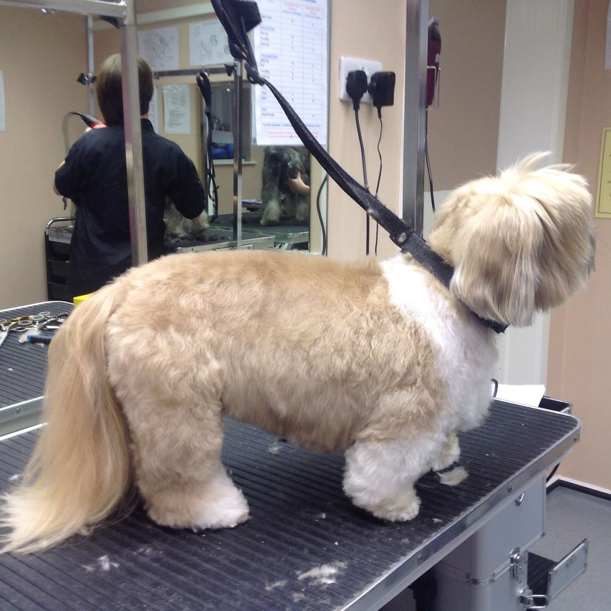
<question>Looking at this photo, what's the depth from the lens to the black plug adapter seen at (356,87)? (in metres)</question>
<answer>2.07 m</answer>
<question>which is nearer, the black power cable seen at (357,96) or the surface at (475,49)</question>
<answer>the black power cable seen at (357,96)</answer>
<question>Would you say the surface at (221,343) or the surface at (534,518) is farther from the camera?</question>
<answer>the surface at (534,518)</answer>
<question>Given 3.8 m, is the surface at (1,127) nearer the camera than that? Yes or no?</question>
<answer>yes</answer>
